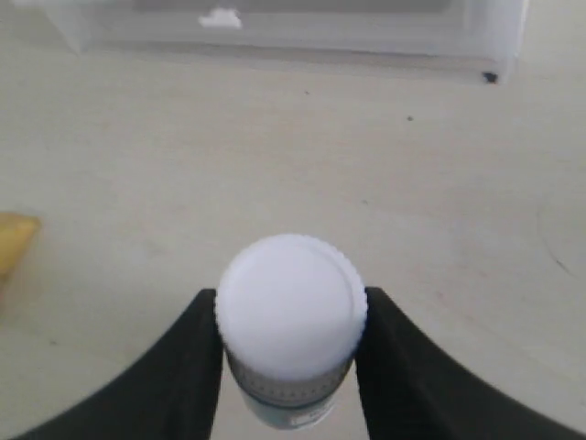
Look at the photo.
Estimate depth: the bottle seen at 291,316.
About 9.6 centimeters
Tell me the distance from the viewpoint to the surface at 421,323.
About 19.2 centimeters
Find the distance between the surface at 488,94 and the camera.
About 24.7 centimeters
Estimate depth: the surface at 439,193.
About 22.3 centimeters
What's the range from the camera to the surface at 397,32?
About 26.7 centimeters
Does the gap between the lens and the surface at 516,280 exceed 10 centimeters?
Yes
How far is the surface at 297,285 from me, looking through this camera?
About 10.0 centimeters
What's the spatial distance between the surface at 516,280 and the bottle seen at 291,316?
About 13.3 centimeters
